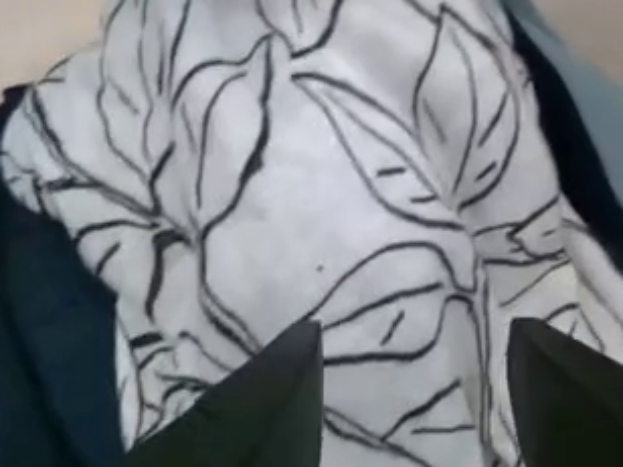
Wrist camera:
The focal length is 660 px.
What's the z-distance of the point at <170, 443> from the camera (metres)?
0.066 m.
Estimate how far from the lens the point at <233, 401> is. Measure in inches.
3.0 in.
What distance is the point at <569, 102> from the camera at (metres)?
0.215 m.
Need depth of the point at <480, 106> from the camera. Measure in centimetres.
15.0 cm.
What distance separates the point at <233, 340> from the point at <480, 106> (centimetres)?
7.7 cm.
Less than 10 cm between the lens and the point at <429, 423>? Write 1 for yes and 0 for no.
0
